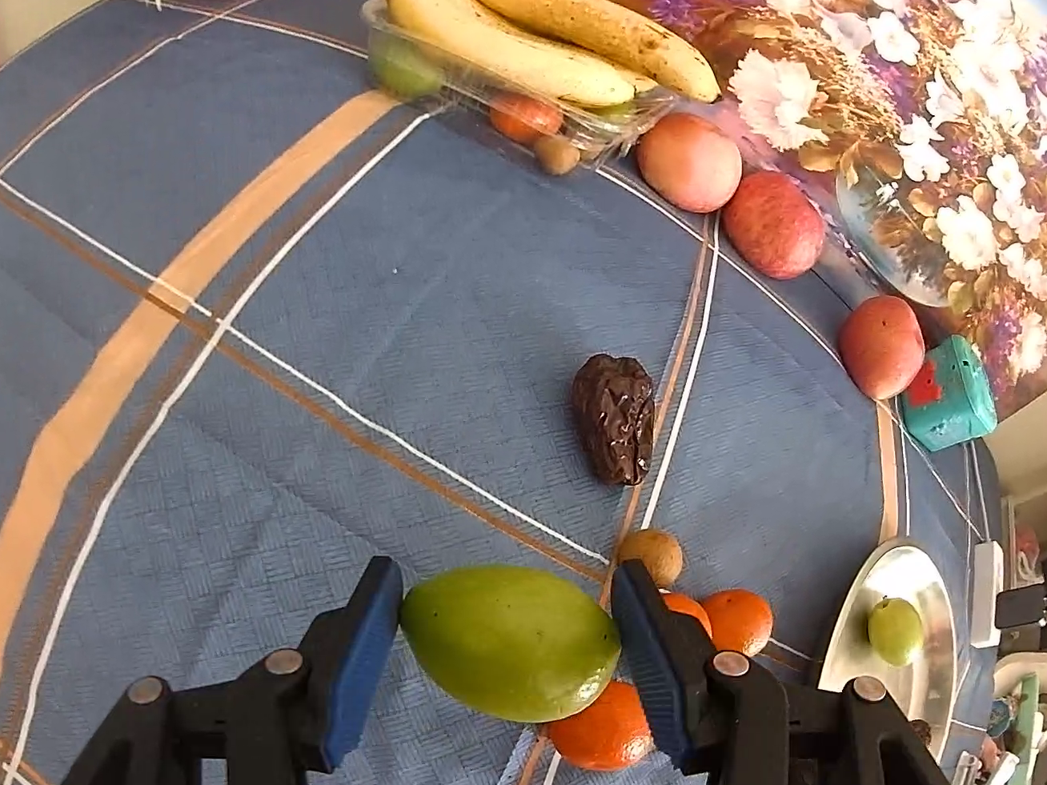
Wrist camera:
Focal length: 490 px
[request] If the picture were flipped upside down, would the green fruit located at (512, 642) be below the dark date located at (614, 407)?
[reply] No.
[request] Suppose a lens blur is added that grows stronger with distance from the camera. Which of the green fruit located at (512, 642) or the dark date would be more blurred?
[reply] The dark date.
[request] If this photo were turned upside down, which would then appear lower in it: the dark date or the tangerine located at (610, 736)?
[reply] The dark date.
